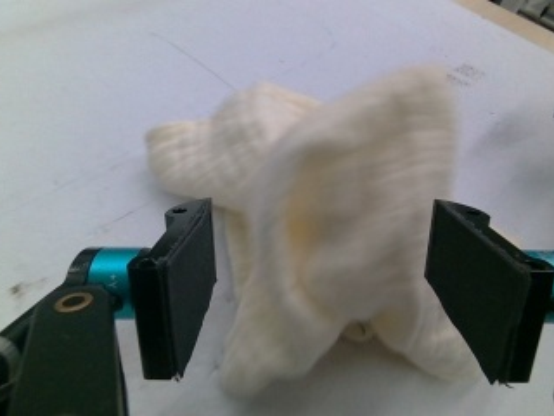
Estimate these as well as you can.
Seen from the camera, the cloth seen at (x=333, y=252) lies at a depth of 12.2 cm.
Between the spot at pixel (x=513, y=32) and the spot at pixel (x=397, y=347), the greater distance from the camera belongs to the spot at pixel (x=513, y=32).
The spot at pixel (x=115, y=155) has a depth from the camera of 20.8 cm.
